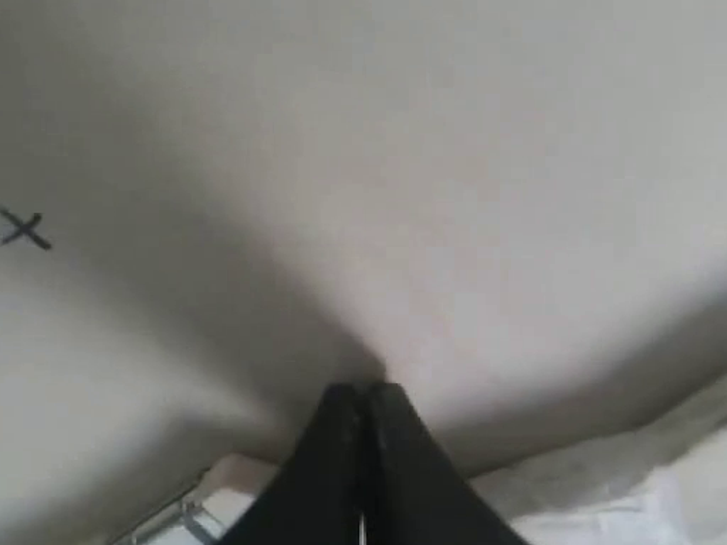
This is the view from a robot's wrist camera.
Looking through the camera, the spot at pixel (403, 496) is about 8 cm away.
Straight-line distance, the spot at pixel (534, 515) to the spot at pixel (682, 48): 8 cm.
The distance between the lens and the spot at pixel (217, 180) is 11 cm.
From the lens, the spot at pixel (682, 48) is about 10 cm away.
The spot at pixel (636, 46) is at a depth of 10 cm.
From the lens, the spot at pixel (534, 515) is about 12 cm away.
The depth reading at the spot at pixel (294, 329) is 13 cm.
